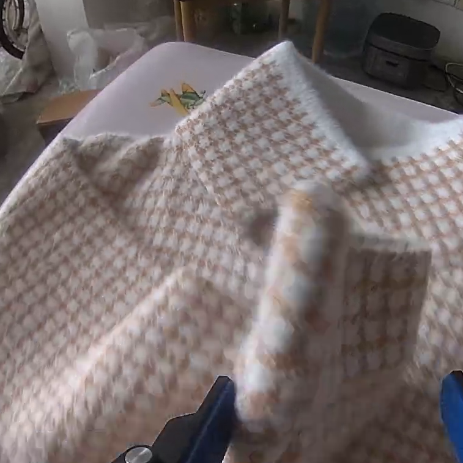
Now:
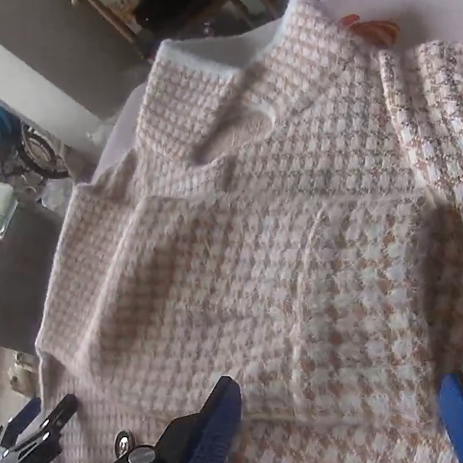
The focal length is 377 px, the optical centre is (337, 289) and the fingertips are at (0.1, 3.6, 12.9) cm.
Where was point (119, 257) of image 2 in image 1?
[135, 347]
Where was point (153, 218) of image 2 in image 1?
[207, 321]
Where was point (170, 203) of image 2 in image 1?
[235, 312]
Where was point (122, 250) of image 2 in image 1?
[140, 339]
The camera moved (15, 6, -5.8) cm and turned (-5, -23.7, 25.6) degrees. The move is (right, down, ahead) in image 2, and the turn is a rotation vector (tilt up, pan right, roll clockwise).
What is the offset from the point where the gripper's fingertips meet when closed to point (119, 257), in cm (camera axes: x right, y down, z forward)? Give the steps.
Same point in image 1: (135, 347)
Lens distortion: too large to triangulate
Depth ≈ 25.0 cm
Right of the camera ≈ -16.4 cm
Down from the camera ≈ -2.4 cm
Offset = (right, down, depth) - fingertips = (-16.4, -2.4, 25.0) - (0.1, 3.6, 12.9) = (-16.5, -6.0, 12.1) cm
Between the fingers? no
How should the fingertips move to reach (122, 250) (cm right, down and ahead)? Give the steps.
Same point in image 1: (140, 339)
Lens distortion: too large to triangulate
Depth ≈ 25.1 cm
Right of the camera ≈ -16.3 cm
Down from the camera ≈ -3.0 cm
Offset = (right, down, depth) - fingertips = (-16.3, -3.0, 25.1) - (0.1, 3.6, 12.9) = (-16.4, -6.6, 12.2) cm
Between the fingers? no
